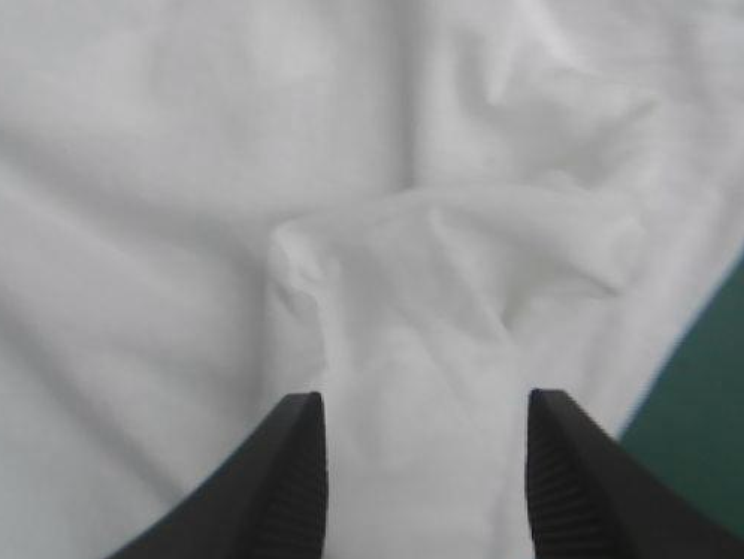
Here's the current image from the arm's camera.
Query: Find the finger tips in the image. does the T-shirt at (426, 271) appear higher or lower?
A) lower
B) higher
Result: B
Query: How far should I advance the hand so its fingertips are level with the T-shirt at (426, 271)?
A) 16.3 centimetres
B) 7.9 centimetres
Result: B
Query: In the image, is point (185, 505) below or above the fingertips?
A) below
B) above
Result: A
